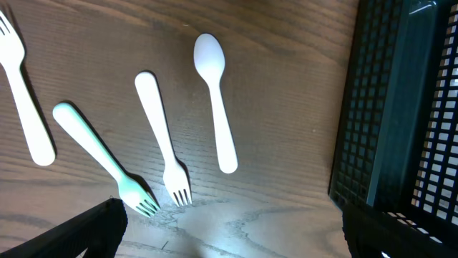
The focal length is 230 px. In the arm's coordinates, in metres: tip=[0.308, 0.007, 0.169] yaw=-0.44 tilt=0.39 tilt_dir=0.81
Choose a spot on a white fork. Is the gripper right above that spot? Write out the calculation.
White fork: pixel (175, 178)
Spot straight below the gripper: (210, 144)
Offset right in the image ≈ -0.041 m
Offset up in the image ≈ -0.040 m
Image right, in the arm's axes = (cos(yaw), sin(yaw)) = (cos(-0.44), sin(-0.44)) = (0.905, -0.426)
Image up, in the arm's axes = (-sin(yaw), cos(yaw)) = (0.426, 0.905)
Move = offset right × image right + offset up × image up = -0.041 × (0.905, -0.426) + (-0.040) × (0.426, 0.905) = (-0.054, -0.019) m
Goal = tip + move = (0.308, 0.007) + (-0.054, -0.019) = (0.254, -0.012) m
Length of the move = √((-0.054)² + (-0.019)²) = 0.057 m
Lined up (within 0.02 m)? 0.057 ≥ 0.02, so no
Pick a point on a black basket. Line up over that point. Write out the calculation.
Black basket: pixel (395, 165)
Spot straight below the gripper: (210, 144)
Offset right in the image ≈ 0.239 m
Offset up in the image ≈ -0.029 m
Image right, in the arm's axes = (cos(yaw), sin(yaw)) = (cos(-0.44), sin(-0.44)) = (0.905, -0.426)
Image up, in the arm's axes = (-sin(yaw), cos(yaw)) = (0.426, 0.905)
Move = offset right × image right + offset up × image up = 0.239 × (0.905, -0.426) + (-0.029) × (0.426, 0.905) = (0.204, -0.128) m
Goal = tip + move = (0.308, 0.007) + (0.204, -0.128) = (0.512, -0.121) m
Length of the move = √(0.204² + (-0.128)²) = 0.241 m
Lined up before moving (within 0.02 m)? 0.241 ≥ 0.02, so no
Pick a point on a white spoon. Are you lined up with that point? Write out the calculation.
White spoon: pixel (209, 56)
Spot straight below the gripper: (210, 144)
Offset right in the image ≈ -0.003 m
Offset up in the image ≈ 0.099 m
Image right, in the arm's axes = (cos(yaw), sin(yaw)) = (cos(-0.44), sin(-0.44)) = (0.905, -0.426)
Image up, in the arm's axes = (-sin(yaw), cos(yaw)) = (0.426, 0.905)
Move = offset right × image right + offset up × image up = -0.003 × (0.905, -0.426) + 0.099 × (0.426, 0.905) = (0.039, 0.091) m
Goal = tip + move = (0.308, 0.007) + (0.039, 0.091) = (0.347, 0.098) m
Length of the move = √(0.039² + 0.091²) = 0.099 m
Lined up (within 0.02 m)? 0.099 ≥ 0.02, so no
